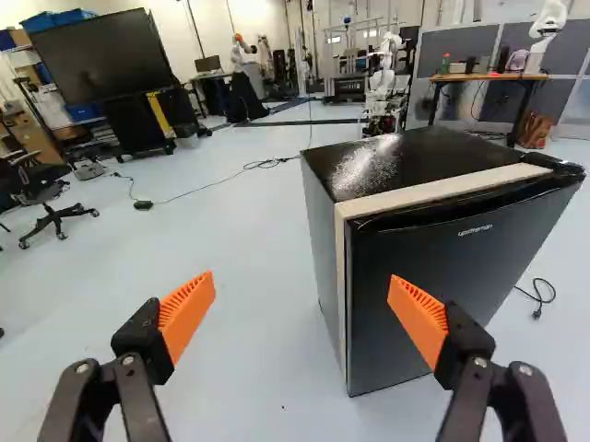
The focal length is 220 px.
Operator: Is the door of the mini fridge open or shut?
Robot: Shut
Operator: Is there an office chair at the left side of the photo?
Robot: Yes, there is an office chair at the left side.
Operator: Distance from camera to the big dark screen seen at <102, 54> minus distance to the black fridge seen at <387, 170>: what is it? A rough figure will do.
Robot: ~7 feet
Operator: What's the depth of point <260, 140> in this frame? A rough figure will do.
Robot: ~12 feet
Operator: quick q: point <221, 63> under 8 feet from the cam? Reply YES or NO.
Robot: NO
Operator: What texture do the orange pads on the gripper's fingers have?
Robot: They have a ribbed texture of parallel ridges.
